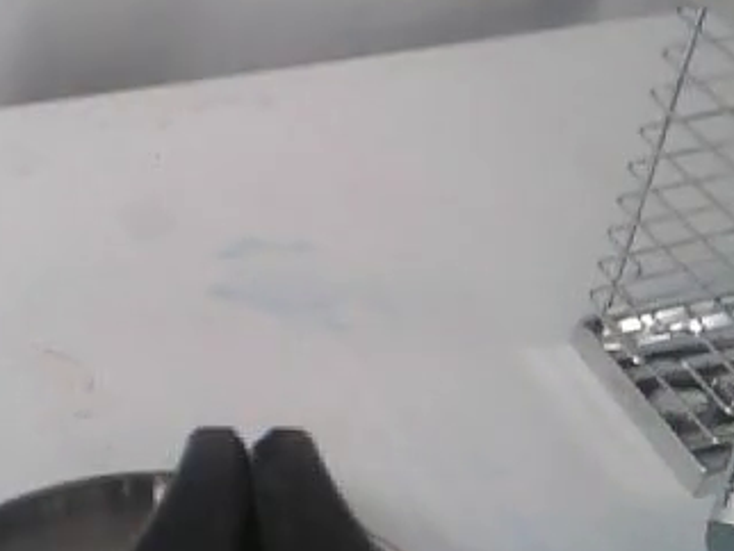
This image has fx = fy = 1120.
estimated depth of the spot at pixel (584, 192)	27.3 in
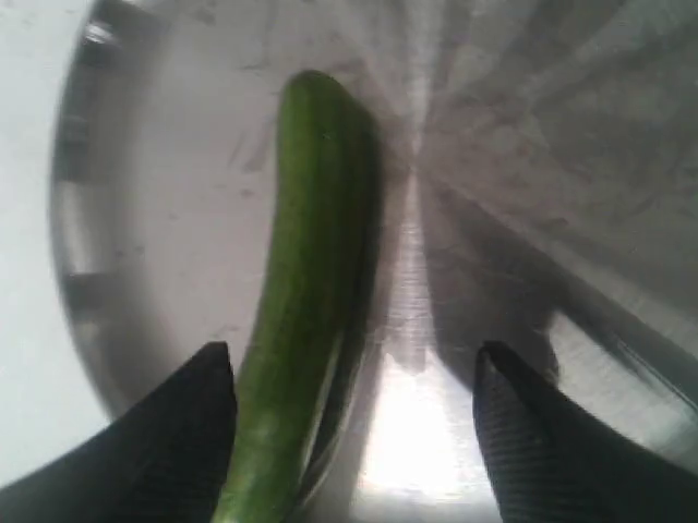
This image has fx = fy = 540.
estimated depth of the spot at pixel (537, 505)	3.3 in
